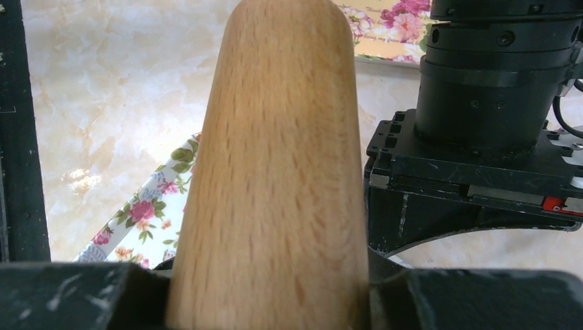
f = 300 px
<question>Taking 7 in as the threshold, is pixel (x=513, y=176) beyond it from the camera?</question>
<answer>No.</answer>
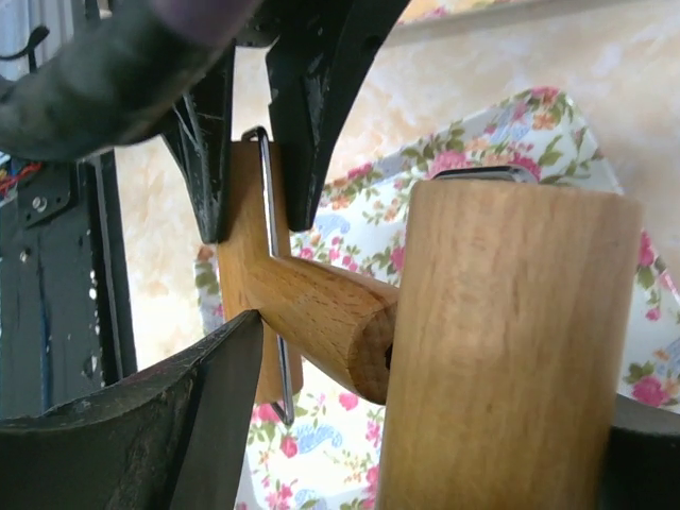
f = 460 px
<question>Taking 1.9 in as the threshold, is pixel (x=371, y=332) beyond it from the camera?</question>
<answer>Yes.</answer>
